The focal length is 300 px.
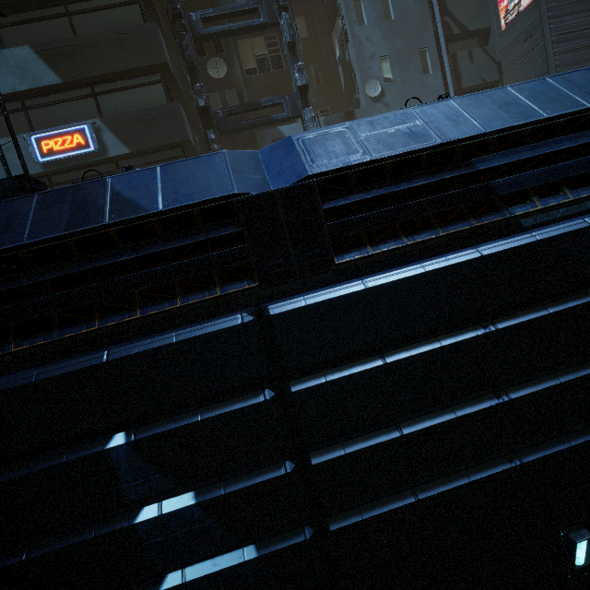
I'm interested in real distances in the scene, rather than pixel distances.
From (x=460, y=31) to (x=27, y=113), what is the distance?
22.6 meters

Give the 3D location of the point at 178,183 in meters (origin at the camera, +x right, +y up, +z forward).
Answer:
(-1.51, 1.44, 3.83)

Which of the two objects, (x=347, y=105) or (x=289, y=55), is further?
(x=347, y=105)

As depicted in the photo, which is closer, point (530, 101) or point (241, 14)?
point (530, 101)

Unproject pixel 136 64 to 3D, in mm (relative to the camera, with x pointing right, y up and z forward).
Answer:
(-6193, 9009, 11555)

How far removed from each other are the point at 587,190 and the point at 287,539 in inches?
244

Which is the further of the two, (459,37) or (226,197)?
(459,37)

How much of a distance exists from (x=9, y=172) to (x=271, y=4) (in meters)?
13.5

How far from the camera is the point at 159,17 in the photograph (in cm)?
1334

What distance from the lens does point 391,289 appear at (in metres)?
3.48

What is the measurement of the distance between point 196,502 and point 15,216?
417 cm

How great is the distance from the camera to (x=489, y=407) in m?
3.77

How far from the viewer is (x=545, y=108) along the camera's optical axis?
416 cm

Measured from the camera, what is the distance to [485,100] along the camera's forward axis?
4348 millimetres

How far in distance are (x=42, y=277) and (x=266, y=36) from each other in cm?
1907

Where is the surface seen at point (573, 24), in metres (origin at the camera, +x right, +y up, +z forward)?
(14.15, 13.73, 14.97)

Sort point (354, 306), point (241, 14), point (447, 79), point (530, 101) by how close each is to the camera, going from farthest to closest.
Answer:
1. point (447, 79)
2. point (241, 14)
3. point (530, 101)
4. point (354, 306)

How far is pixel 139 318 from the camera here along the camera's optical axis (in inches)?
172

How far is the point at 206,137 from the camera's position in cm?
1286

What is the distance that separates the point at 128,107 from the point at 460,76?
60.2 ft

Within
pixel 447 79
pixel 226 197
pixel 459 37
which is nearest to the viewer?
pixel 226 197

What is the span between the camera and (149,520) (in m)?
3.40

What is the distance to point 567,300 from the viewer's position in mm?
3820
